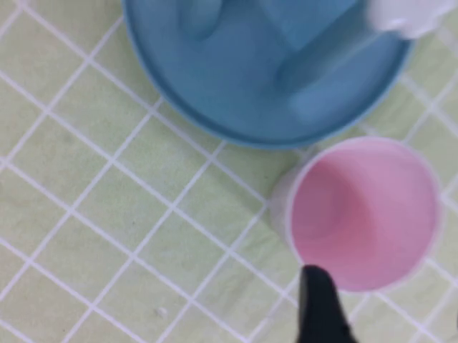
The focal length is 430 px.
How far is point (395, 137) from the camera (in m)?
0.299
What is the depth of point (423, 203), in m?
0.224
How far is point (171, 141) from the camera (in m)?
0.278
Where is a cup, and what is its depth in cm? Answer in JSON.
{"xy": [366, 214], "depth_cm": 27.0}
